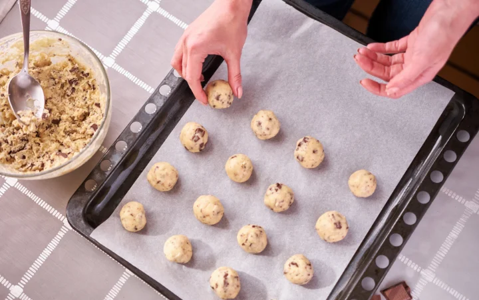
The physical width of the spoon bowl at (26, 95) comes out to 4.4 cm.
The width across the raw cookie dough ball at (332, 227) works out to 3.9 cm.
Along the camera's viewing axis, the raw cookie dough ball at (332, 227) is 78.8 cm out.
